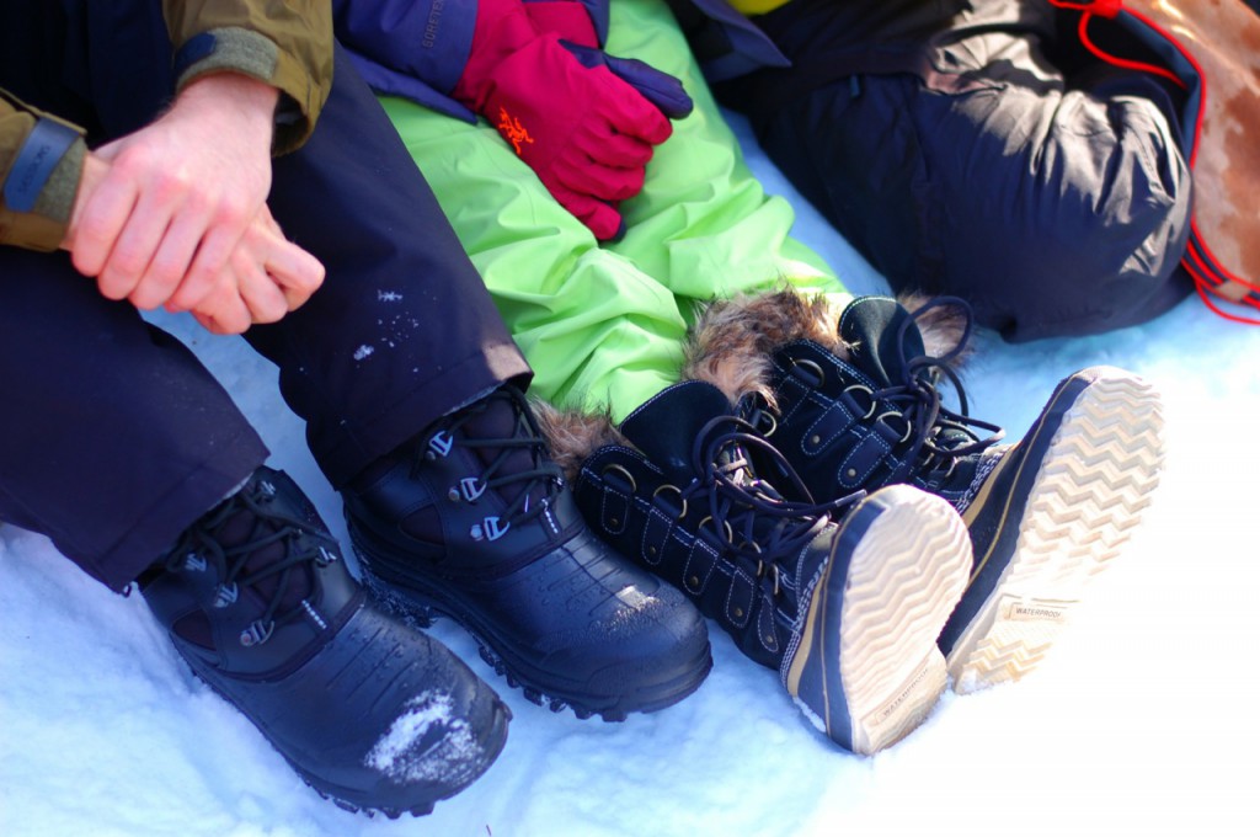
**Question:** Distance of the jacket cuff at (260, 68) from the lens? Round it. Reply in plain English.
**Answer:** Seen from the camera, the jacket cuff at (260, 68) lies at a depth of 98 cm.

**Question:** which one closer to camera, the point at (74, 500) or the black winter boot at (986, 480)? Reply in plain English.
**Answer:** Between the point at (74, 500) and the black winter boot at (986, 480), the one more in the foreground is the point at (74, 500).

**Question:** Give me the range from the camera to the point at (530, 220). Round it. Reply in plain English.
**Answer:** The picture puts the point at (530, 220) at a depth of 128 cm.

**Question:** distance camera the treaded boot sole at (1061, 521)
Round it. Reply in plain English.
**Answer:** From the viewpoint of this photo, the treaded boot sole at (1061, 521) is 110 cm away.

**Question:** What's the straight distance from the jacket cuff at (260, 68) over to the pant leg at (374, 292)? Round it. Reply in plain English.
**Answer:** distance from the jacket cuff at (260, 68) to the pant leg at (374, 292) is roughly 17 cm

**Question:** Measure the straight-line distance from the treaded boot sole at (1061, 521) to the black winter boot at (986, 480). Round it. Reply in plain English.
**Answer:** A straight line from the treaded boot sole at (1061, 521) to the black winter boot at (986, 480) would be 7 cm long.

